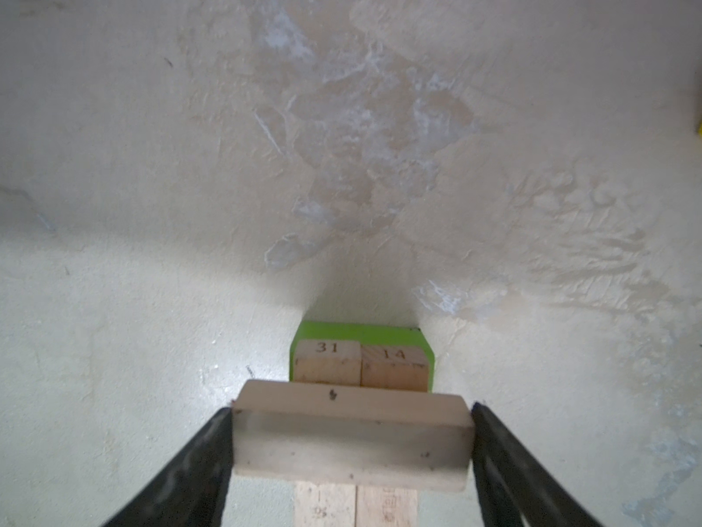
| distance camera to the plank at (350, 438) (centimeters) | 9 |
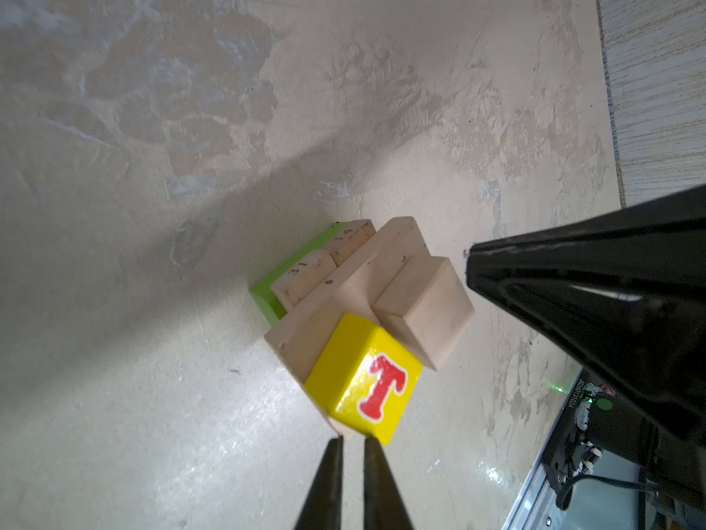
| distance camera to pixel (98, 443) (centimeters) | 12 |
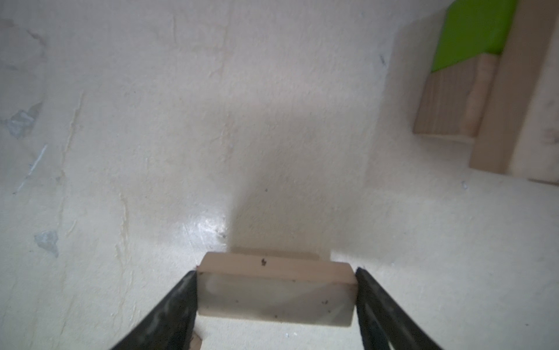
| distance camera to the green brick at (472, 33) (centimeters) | 8 |
